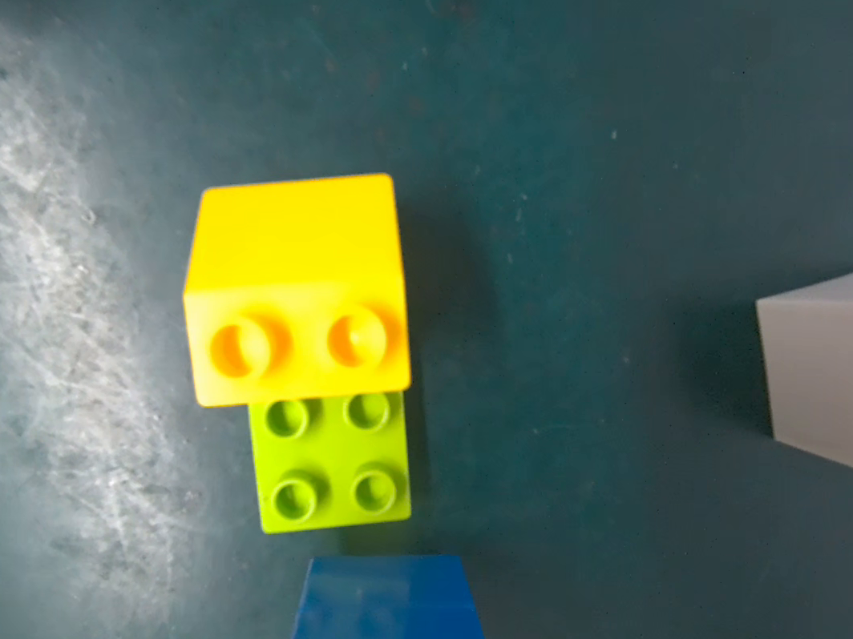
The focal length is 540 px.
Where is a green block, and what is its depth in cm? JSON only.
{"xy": [331, 447], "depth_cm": 10.5}
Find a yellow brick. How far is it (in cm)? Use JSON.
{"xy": [293, 283], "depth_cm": 7.7}
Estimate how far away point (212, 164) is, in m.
0.114
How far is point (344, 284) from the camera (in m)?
0.077
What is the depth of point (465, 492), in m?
0.127
